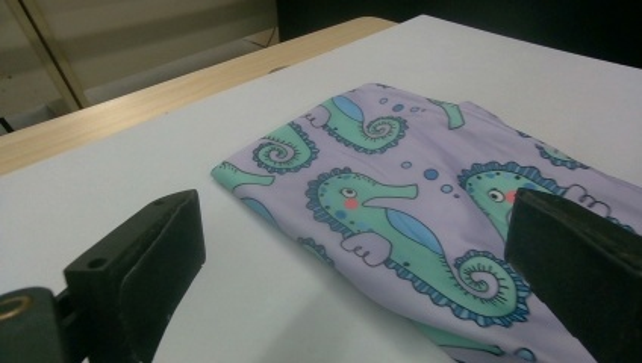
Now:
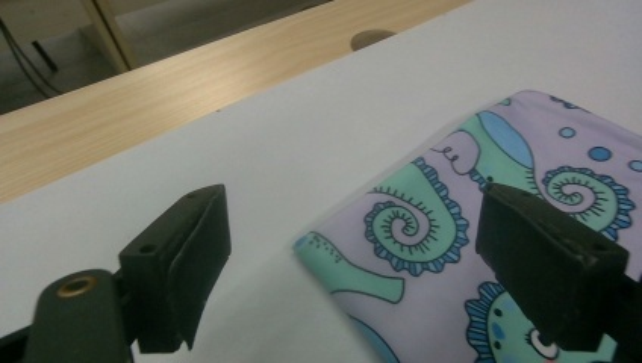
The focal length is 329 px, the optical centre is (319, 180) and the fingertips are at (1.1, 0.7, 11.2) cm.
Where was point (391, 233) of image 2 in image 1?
[269, 157]
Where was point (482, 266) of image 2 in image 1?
[322, 167]
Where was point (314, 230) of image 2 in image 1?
[223, 160]
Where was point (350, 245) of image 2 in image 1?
[243, 164]
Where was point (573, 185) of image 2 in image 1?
[381, 125]
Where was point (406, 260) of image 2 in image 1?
[276, 168]
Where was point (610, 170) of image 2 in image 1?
[401, 114]
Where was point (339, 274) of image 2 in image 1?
[237, 178]
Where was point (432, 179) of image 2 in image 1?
[297, 130]
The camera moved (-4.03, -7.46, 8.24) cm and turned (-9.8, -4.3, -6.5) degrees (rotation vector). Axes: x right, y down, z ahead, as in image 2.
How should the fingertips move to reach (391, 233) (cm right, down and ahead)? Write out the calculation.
Same point in image 1: (269, 157)
Lens distortion: small
Corrected for the turn = (269, 157) rotated by (9.8, 4.3, 6.5) degrees = (299, 95)
Disparity in y = 95 - 233 = -138 px
Pixels from centre = 95 - 180 = -85 px
Depth = (focal length * move down - pixels from centre * move ahead) / disparity = (329 * (-7.46) - (-85) * 8.24) / (-138) = (-2454.34 - (-700.4)) / (-138) = -1753.94 / (-138) = 12.7 cm
Right of the camera = (x - centre x) * depth / focal length = (391 - 319) * 12.7 / 329 = 2.8 cm
Down from the camera = (y - centre y) * depth / focal length = (233 - 180) * 12.7 / 329 = 2.0 cm
Offset = (right, down, depth) - fingertips = (2.8, 2.0, 12.7) - (1.1, 0.7, 11.2) = (1.7, 1.3, 1.5) cm
Would the fingertips close on that exact spot? maybe
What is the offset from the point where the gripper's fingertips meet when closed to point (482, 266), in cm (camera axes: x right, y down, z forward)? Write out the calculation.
Same point in image 1: (322, 167)
Lens distortion: small
Corrected for the turn = (322, 167) rotated by (9.8, 4.3, 6.5) degrees = (352, 111)
Disparity in y = 111 - 266 = -155 px
Pixels from centre = 111 - 180 = -69 px
Depth = (focal length * move down - pixels from centre * move ahead) / disparity = (329 * (-7.46) - (-69) * 8.24) / (-155) = (-2454.34 - (-568.56)) / (-155) = -1885.78 / (-155) = 12.2 cm
Right of the camera = (x - centre x) * depth / focal length = (482 - 319) * 12.2 / 329 = 6.0 cm
Down from the camera = (y - centre y) * depth / focal length = (266 - 180) * 12.2 / 329 = 3.2 cm
Offset = (right, down, depth) - fingertips = (6.0, 3.2, 12.2) - (1.1, 0.7, 11.2) = (4.9, 2.5, 1.0) cm
Would the fingertips close on that exact spot? no
